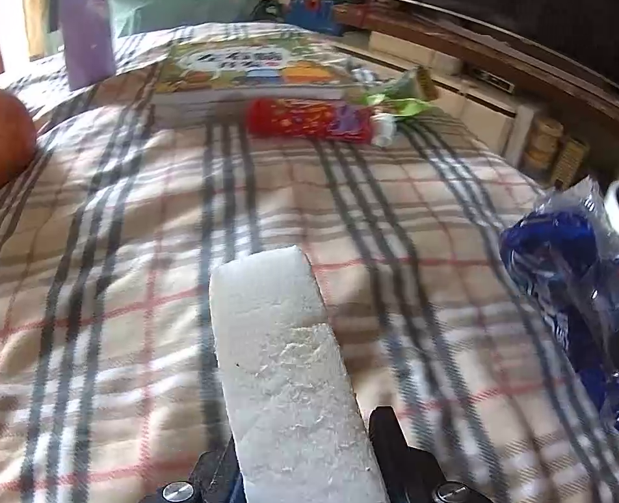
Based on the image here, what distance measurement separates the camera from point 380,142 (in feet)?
0.96

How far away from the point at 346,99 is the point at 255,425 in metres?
0.29

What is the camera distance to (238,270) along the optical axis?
0.10 meters

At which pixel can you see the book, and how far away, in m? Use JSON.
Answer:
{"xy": [255, 69], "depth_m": 0.342}

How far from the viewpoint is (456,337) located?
0.17 metres

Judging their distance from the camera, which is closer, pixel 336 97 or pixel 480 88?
pixel 336 97

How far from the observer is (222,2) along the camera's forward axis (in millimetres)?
1423

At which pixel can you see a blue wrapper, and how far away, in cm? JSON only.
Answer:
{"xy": [580, 293], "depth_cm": 12.4}

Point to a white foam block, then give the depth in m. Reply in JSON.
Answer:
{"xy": [291, 397], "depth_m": 0.080}

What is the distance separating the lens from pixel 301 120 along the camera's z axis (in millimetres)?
281

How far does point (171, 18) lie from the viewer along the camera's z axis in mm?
1333

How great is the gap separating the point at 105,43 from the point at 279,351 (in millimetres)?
436

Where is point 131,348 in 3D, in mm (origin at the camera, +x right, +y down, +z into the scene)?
(-74, 38, 150)

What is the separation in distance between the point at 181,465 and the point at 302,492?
2.66 inches

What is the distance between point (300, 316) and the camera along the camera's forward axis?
0.300ft

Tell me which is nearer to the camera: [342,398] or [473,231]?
[342,398]

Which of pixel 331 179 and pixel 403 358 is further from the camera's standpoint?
pixel 331 179

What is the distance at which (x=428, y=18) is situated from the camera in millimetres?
1194

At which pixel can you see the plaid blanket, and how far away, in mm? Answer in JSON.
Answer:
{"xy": [8, 312], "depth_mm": 155}

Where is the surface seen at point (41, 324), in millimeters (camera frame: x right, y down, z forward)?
(-123, 28, 153)

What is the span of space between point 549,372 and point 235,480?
153mm
